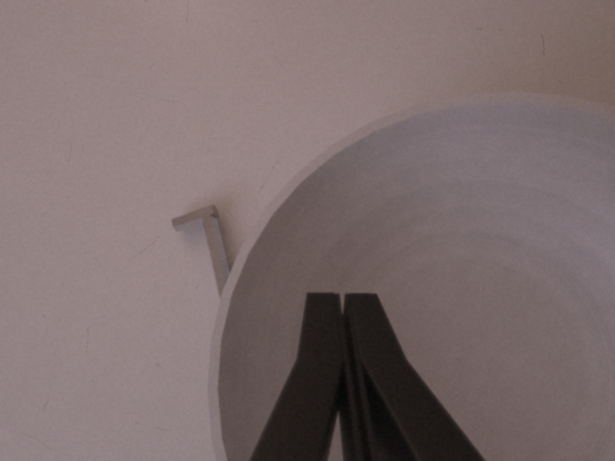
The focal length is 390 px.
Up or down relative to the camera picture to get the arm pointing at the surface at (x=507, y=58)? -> up
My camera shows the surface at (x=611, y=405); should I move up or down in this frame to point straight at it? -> down
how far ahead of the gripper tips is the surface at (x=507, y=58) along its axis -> approximately 101 mm
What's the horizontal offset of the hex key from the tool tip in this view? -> left: 44 mm
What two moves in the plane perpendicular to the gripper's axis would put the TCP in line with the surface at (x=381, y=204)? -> right: 19 mm, up: 1 mm
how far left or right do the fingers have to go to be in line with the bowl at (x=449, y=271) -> right: 44 mm
